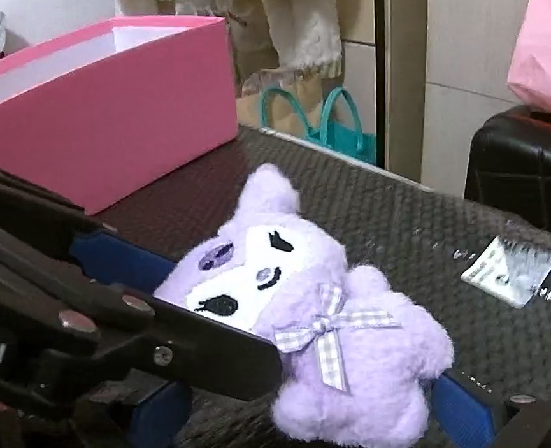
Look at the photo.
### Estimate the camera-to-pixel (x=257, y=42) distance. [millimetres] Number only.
1386

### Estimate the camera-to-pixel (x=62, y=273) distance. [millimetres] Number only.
90

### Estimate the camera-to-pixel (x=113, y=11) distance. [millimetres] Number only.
1425

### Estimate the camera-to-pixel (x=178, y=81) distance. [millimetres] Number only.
355

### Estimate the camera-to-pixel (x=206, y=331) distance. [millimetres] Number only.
102

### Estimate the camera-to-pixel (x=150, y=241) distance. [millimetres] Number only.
307

